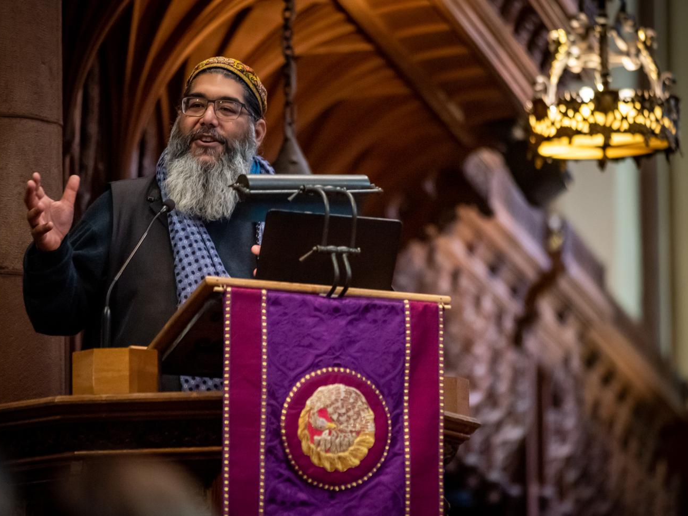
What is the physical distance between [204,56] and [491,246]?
642 centimetres

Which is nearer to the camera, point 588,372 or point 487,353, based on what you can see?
point 487,353

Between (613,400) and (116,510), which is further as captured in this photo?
(613,400)

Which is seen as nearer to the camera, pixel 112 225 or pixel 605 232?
pixel 112 225

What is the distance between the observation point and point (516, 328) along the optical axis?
20.1 m

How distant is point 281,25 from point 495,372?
5.81 m

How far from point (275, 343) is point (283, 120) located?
9.29 meters

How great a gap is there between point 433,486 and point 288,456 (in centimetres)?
45

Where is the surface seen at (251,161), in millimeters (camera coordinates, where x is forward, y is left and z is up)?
(7340, 248, 260)

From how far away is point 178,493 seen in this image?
223 inches

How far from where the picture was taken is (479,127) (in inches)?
639

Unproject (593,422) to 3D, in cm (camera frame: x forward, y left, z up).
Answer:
(2293, -209, -138)

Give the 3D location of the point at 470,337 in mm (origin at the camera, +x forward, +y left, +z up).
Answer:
(18567, -857, -542)

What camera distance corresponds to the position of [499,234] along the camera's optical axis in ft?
65.4

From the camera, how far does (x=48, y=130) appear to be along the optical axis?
8.66 m

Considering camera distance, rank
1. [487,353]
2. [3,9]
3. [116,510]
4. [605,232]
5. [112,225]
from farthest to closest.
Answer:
[605,232], [487,353], [3,9], [112,225], [116,510]

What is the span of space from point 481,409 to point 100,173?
23.5ft

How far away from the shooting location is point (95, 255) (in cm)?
684

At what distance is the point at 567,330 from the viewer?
22.4m

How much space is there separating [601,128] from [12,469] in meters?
7.58

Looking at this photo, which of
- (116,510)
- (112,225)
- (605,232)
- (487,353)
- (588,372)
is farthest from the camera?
(605,232)

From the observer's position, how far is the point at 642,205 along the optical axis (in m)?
31.0

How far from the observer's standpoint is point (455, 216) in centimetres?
1762
